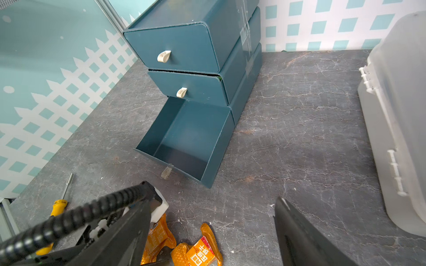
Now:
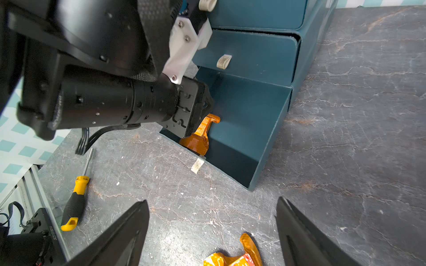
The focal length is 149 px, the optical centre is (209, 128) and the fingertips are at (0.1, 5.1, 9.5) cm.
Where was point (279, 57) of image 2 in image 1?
[213, 88]
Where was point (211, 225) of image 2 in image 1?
[179, 222]
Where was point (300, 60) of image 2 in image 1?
[229, 90]
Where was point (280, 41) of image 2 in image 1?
[210, 79]
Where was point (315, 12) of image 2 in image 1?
[230, 60]
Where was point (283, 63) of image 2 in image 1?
[217, 92]
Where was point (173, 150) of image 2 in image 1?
[148, 165]
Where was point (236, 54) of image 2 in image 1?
[189, 87]
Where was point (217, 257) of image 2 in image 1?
[182, 246]
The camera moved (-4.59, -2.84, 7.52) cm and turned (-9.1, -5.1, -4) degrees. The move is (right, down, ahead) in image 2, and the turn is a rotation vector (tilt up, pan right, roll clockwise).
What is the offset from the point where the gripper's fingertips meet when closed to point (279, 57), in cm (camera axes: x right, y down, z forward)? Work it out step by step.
Match in image 1: (213, 88)
Lens distortion: small
Without the rotation = (213, 88) rotated by (9.1, 5.1, 4) degrees = (231, 62)
Parallax in x = 231 - 279 = -48 px
Pixels from centre = 231 - 209 = 22 px
Depth = (focal length × move right - pixels from centre × move ahead) / parallax = (149 × (-4.59) - 22 × 7.52) / (-48) = (-683.91 - 165.44) / (-48) = -849.35 / (-48) = 17.7 cm
Right of the camera ≈ 8.2 cm
Down from the camera ≈ -7.9 cm
From the fingertips = (right, down, depth) - fingertips = (8.2, -7.9, 17.7) - (0.1, 5.1, 9.5) = (8.1, -13.0, 8.2) cm
Would the fingertips close on that exact spot? no
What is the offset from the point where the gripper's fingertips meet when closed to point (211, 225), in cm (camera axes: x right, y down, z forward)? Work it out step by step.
Match in image 1: (179, 222)
Lens distortion: small
Without the rotation = (179, 222) rotated by (9.1, 5.1, 4) degrees = (189, 189)
Parallax in y = 189 - 225 = -36 px
Pixels from centre = 189 - 128 = 61 px
Depth = (focal length × move down - pixels from centre × move ahead) / parallax = (149 × (-2.84) - 61 × 7.52) / (-36) = (-423.16 - 458.72) / (-36) = -881.88 / (-36) = 24.5 cm
Right of the camera ≈ 0.3 cm
Down from the camera ≈ 14.9 cm
From the fingertips = (right, down, depth) - fingertips = (0.3, 14.9, 24.5) - (0.1, 5.1, 9.5) = (0.2, 9.8, 15.0) cm
Would the fingertips close on that exact spot? no
